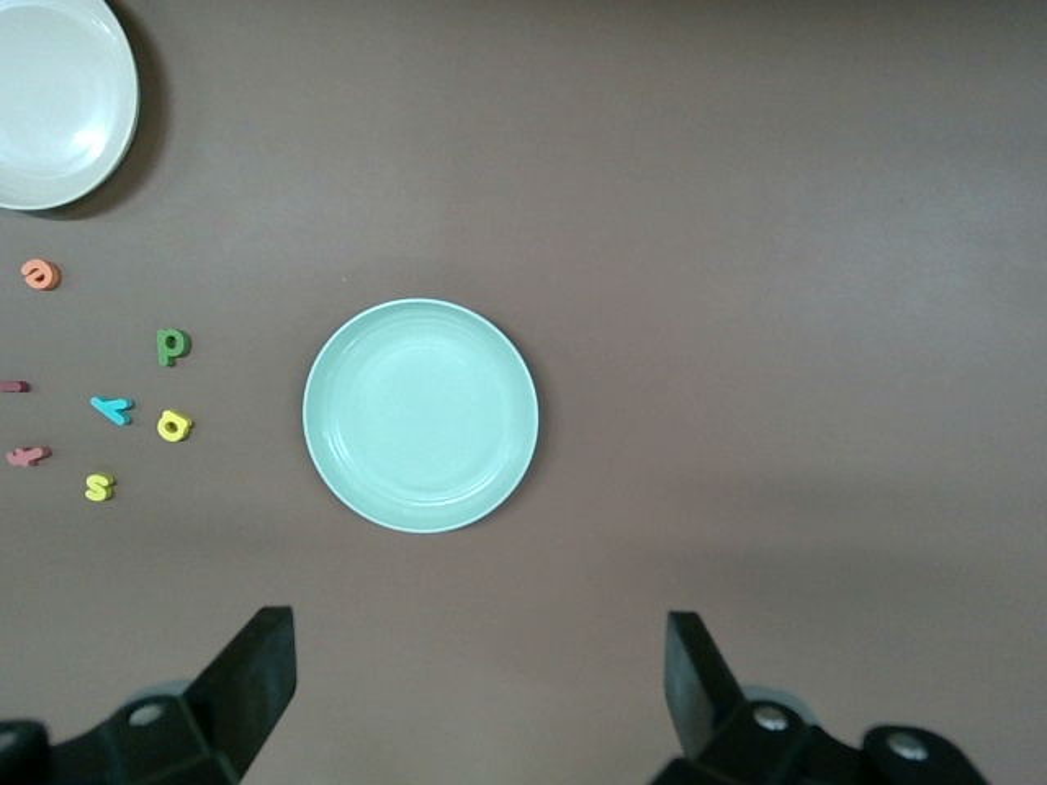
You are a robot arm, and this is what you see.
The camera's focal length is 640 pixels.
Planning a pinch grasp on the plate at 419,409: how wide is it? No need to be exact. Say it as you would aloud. twenty centimetres
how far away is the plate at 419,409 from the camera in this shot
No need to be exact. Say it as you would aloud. fifty-five centimetres
